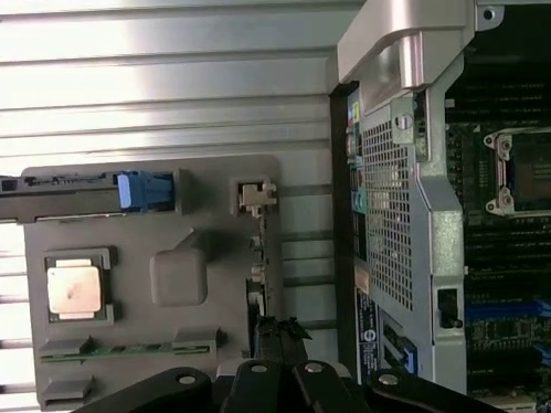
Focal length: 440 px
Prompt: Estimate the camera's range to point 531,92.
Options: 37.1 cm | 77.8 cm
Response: 37.1 cm

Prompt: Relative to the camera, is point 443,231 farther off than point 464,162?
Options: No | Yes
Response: No

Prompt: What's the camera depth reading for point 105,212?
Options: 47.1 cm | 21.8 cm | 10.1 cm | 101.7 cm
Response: 21.8 cm

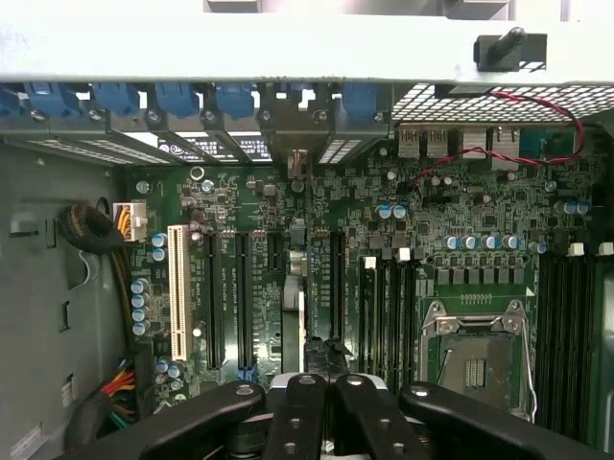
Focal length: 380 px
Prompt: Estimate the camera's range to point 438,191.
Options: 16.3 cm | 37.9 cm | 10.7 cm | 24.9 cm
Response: 24.9 cm

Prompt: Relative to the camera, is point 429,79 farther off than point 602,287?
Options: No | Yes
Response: No

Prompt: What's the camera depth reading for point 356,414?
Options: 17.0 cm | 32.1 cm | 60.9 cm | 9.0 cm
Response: 9.0 cm

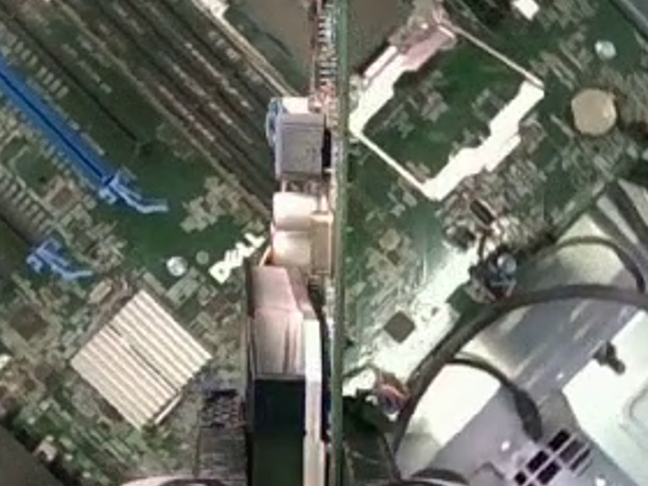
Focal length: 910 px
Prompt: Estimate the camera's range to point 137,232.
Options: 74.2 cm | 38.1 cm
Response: 38.1 cm

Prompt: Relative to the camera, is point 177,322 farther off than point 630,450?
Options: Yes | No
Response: Yes

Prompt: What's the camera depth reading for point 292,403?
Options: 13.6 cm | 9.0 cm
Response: 13.6 cm

